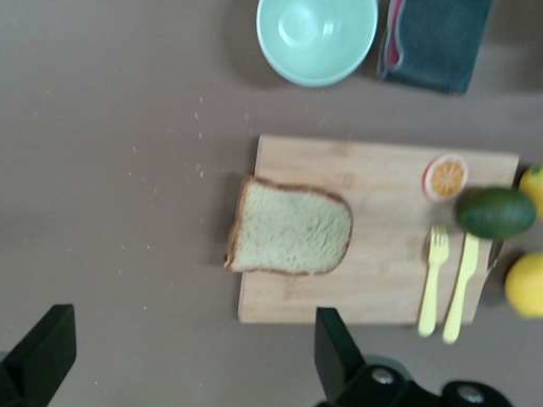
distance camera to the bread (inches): 18
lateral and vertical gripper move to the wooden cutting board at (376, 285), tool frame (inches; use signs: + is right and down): (8, 5)
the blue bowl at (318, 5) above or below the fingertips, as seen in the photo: above
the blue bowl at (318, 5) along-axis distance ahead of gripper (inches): 11
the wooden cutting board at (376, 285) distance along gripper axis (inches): 13
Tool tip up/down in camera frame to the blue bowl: up
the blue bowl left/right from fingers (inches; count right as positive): 4
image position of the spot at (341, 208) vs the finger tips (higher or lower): higher
